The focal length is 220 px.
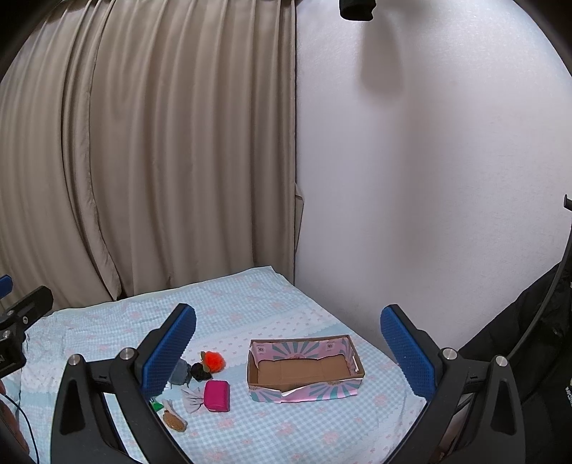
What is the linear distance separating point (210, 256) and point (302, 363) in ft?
2.427

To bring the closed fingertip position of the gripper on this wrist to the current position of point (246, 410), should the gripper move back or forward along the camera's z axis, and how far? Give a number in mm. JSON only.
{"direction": "forward", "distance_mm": 358}

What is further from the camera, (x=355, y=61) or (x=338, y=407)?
(x=355, y=61)

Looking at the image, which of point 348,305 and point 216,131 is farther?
point 348,305

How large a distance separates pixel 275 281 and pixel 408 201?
0.746m

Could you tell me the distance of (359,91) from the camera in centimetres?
64.8

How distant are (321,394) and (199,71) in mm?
1330

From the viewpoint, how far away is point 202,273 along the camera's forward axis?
1141 mm

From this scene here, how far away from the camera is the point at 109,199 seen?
760 mm

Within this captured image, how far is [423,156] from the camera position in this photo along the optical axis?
0.528m

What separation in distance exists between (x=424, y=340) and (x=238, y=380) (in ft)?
2.266

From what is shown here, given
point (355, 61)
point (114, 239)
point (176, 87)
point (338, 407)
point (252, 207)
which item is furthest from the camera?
point (252, 207)

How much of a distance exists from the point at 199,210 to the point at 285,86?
2.530ft

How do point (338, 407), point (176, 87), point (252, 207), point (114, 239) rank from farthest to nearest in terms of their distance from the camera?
point (252, 207), point (114, 239), point (176, 87), point (338, 407)

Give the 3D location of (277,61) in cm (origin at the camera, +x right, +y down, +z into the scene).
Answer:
(-5.3, -92.2, 82.9)

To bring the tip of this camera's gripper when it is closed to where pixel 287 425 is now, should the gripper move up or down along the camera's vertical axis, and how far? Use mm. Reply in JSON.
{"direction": "down", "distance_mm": 464}

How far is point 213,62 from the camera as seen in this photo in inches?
28.03

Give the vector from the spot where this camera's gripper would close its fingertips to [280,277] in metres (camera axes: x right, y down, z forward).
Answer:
(-0.039, 0.148, 1.023)

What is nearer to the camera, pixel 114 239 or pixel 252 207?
pixel 114 239

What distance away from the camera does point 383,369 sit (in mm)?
608

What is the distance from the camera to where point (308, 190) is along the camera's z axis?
3.558 ft

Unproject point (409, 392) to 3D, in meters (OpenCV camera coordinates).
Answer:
(0.393, 0.484, 0.498)

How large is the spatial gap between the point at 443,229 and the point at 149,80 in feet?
4.235

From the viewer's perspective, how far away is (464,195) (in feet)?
1.451

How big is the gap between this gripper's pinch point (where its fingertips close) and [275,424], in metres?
0.563

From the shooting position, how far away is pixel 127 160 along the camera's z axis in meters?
0.739

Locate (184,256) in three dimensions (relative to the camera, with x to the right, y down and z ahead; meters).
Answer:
(-0.536, 0.071, 1.045)
